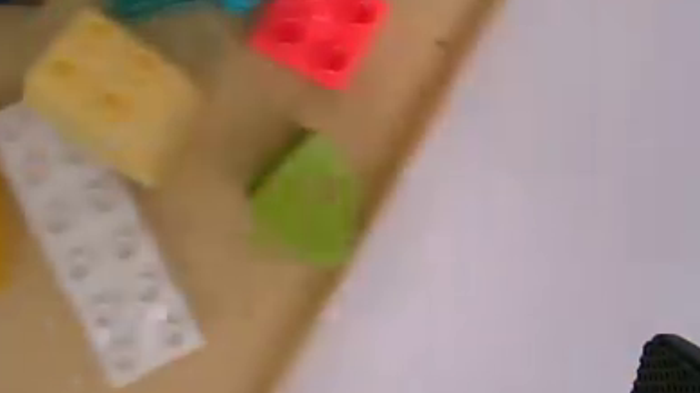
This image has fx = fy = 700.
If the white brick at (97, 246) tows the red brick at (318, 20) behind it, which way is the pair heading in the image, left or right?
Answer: left
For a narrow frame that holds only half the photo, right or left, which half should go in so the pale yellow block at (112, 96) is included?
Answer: left
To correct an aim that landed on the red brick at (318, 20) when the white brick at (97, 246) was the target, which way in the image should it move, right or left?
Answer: left
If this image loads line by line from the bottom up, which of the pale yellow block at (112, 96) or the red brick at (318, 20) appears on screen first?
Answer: the pale yellow block
